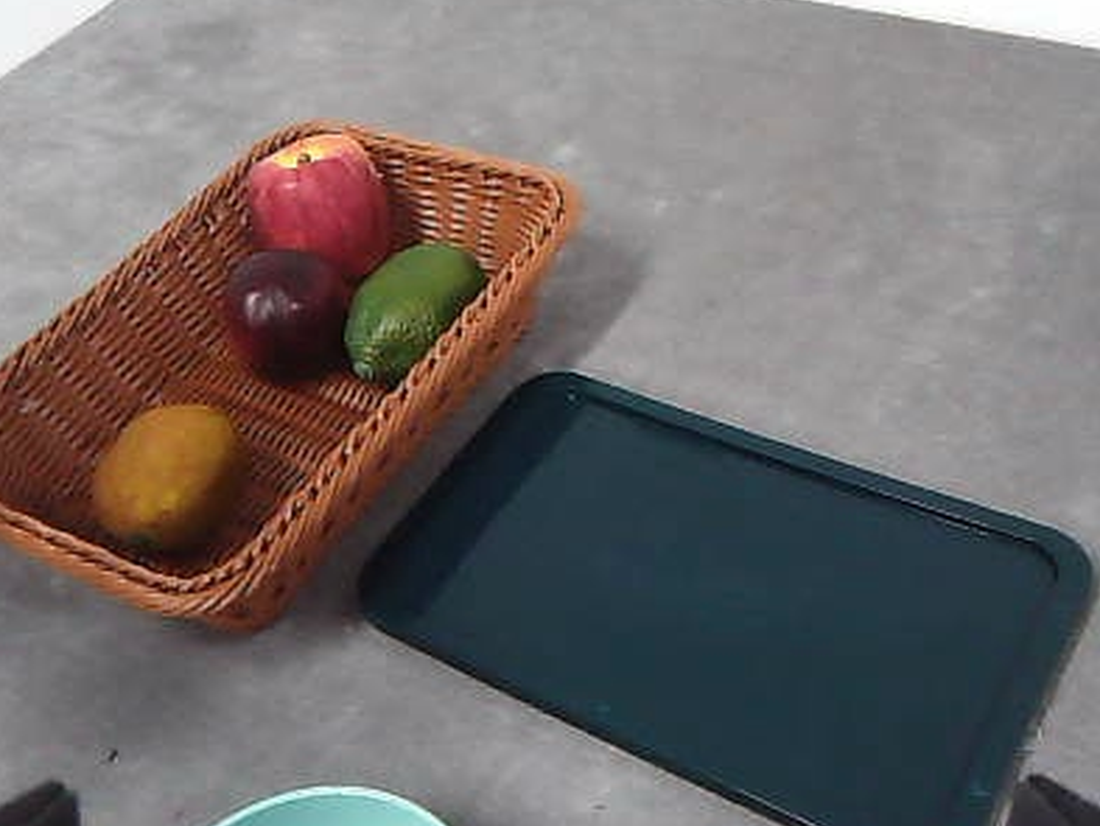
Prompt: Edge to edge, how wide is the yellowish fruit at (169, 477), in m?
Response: About 0.064 metres

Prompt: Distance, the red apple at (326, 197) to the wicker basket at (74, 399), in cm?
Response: About 15.4 centimetres

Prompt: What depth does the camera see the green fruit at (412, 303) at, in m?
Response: About 0.574 metres

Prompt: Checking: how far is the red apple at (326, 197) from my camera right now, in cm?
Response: About 61.6 centimetres

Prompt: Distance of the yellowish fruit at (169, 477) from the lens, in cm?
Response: About 53.0 centimetres

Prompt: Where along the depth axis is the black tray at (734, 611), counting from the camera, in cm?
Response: About 50.4 centimetres

